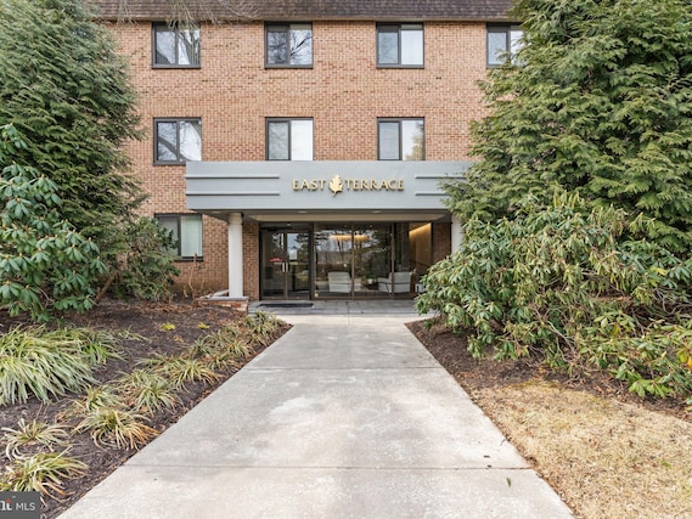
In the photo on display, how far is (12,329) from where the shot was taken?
478 centimetres

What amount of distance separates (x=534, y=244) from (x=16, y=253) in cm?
614

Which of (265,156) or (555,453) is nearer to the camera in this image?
(555,453)

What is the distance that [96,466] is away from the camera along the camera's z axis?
273 centimetres

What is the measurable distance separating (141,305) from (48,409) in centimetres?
458

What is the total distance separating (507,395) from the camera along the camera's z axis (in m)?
3.97

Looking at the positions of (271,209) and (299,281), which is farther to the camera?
(299,281)

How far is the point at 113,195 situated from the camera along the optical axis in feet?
20.6

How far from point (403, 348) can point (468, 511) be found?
400cm

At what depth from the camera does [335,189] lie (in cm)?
977

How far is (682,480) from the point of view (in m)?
2.44

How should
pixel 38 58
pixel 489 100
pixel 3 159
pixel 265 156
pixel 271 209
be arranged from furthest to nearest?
pixel 265 156, pixel 271 209, pixel 489 100, pixel 38 58, pixel 3 159

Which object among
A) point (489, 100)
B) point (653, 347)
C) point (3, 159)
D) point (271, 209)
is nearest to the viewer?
point (653, 347)

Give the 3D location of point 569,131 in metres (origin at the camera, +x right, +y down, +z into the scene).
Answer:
(3.43, -1.95, 5.84)

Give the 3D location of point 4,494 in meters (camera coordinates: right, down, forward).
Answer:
(-2.11, 1.45, 2.35)

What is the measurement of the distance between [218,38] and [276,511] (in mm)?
13335

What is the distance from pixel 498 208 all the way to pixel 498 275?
2.13m

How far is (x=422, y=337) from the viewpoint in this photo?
22.7 feet

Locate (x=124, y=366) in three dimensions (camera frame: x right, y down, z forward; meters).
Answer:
(-2.64, 1.28, 4.54)

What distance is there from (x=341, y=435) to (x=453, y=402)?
135 cm

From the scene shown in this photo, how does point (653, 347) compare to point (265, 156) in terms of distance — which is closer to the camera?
point (653, 347)

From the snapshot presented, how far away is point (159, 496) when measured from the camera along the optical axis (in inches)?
94.5

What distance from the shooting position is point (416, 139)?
12.1 metres
